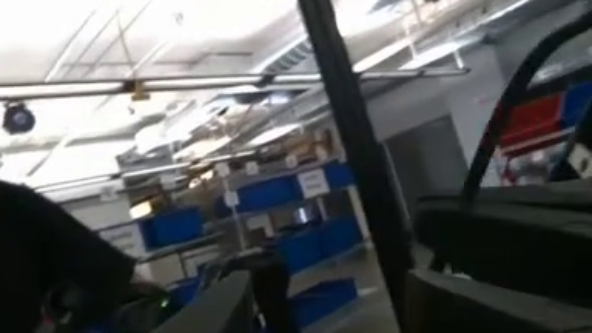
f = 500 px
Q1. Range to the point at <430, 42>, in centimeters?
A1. 499 centimeters

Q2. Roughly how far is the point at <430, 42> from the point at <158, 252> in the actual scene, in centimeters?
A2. 330 centimeters

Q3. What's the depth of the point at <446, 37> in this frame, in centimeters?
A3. 491 centimeters

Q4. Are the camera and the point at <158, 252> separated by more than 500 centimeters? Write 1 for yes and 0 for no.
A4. 0

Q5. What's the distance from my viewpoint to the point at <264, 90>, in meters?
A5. 4.98 meters

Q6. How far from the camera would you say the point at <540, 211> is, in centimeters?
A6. 14 centimeters

